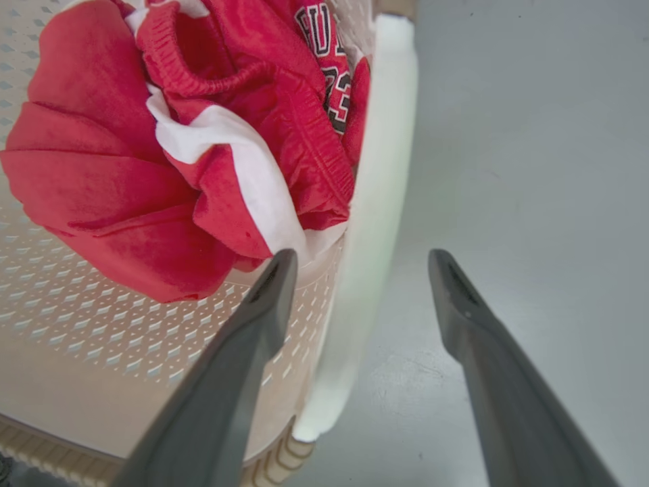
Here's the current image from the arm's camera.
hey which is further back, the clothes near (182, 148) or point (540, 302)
point (540, 302)
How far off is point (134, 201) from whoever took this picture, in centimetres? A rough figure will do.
19 cm
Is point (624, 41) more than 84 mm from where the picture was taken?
yes
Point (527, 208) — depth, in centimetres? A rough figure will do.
22 cm
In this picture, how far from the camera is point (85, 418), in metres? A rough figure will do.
0.16 m
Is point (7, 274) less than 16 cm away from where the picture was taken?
no
